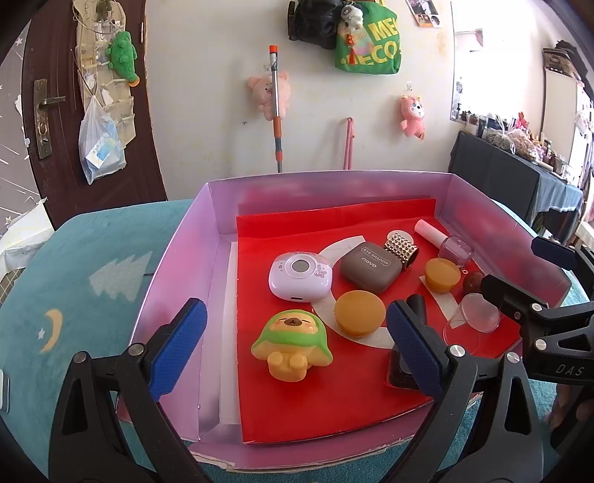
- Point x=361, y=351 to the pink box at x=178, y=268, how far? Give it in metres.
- That's roughly 0.139 m.
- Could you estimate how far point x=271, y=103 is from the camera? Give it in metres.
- Maybe 0.896 m.
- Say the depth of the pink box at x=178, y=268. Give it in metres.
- 0.141 m.
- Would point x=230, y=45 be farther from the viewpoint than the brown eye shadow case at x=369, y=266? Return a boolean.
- True
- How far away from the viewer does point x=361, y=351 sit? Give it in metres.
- It's roughly 0.141 m from the lens.
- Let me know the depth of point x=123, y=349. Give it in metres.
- The camera is 0.132 m from point x=123, y=349.
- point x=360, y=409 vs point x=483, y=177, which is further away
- I think point x=483, y=177.
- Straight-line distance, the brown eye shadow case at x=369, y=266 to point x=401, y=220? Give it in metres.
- I get 0.112 m.
